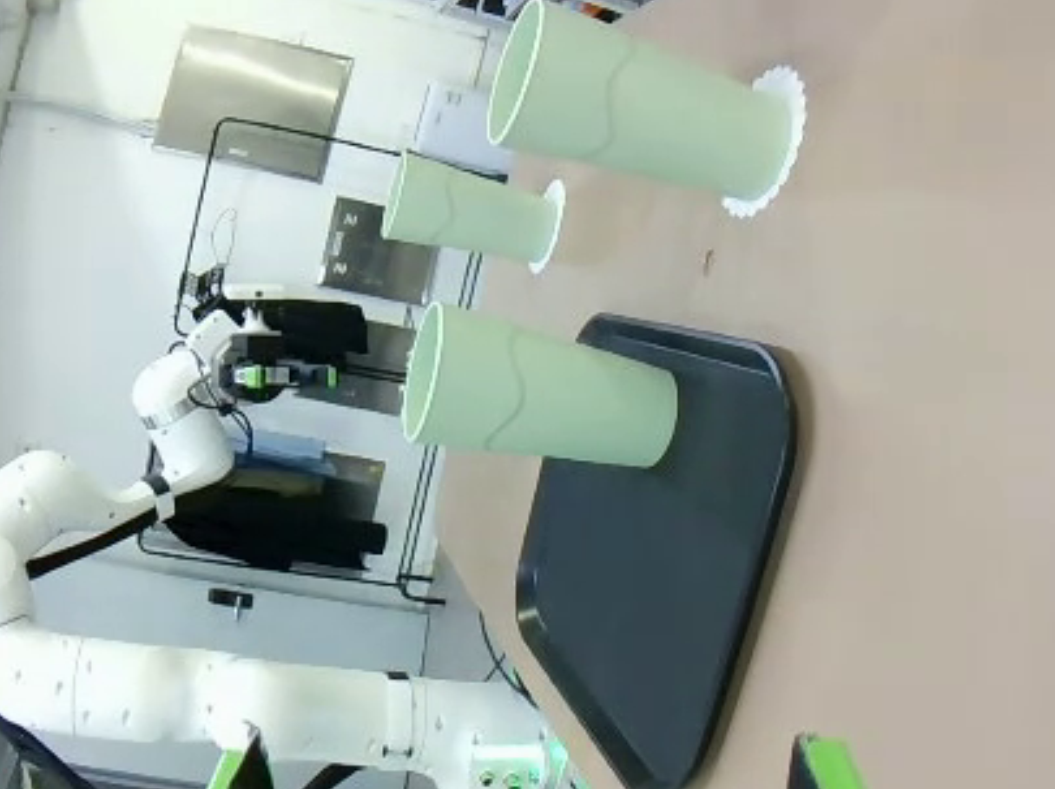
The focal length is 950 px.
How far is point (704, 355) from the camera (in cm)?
55.6
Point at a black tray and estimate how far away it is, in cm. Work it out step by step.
Position in the image: (644, 561)
Edges: (595, 741), (703, 334)
Size in the image = √((703 - 595)² + (741 - 334)²) = 421 px
True size ≈ 26.5 cm
Depth = focal length · true size / size in the image = 950 · 26.5 / 421 = 59.8 cm
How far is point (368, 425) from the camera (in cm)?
433.0
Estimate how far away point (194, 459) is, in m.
1.19
